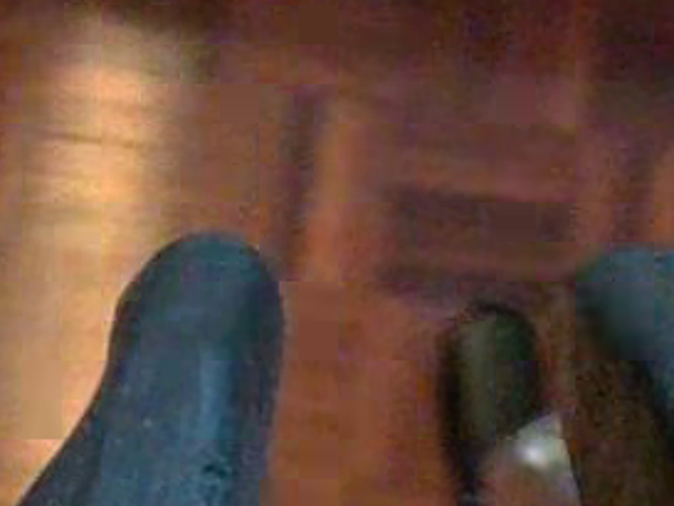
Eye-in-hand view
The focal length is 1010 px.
Seen from the camera, the point at (576,435) lies at a depth of 99 mm.
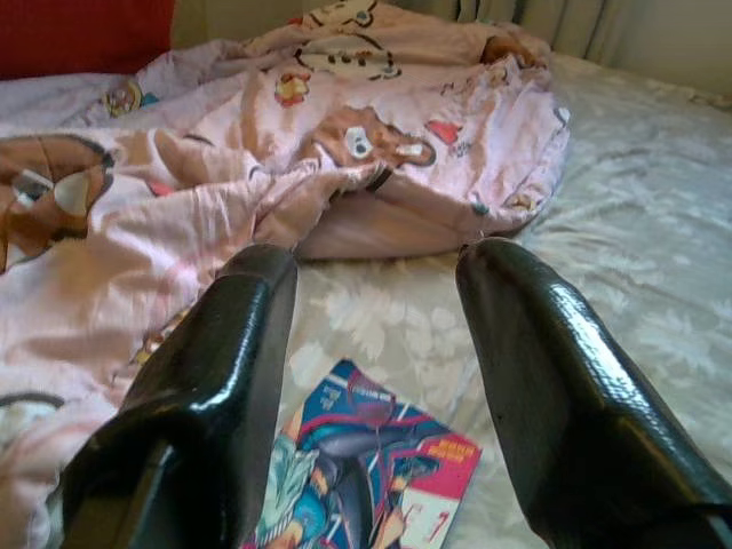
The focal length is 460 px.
Seen from the camera, the comic book located at (366,469) lies at a depth of 361 mm.
